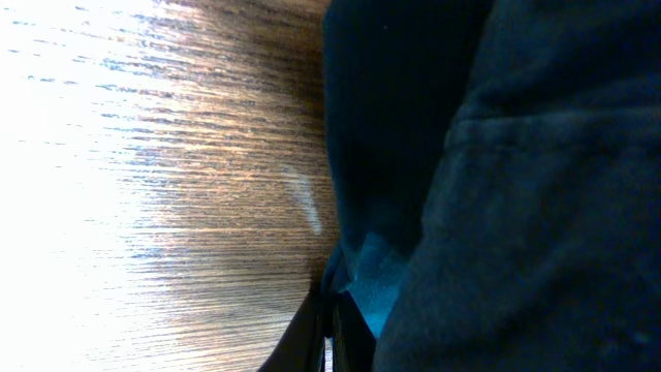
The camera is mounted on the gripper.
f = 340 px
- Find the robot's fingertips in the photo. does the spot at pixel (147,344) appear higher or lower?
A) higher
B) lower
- B)
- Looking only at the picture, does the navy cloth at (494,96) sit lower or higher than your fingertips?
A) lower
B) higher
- B)
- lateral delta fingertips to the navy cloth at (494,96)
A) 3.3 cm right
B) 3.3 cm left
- A)
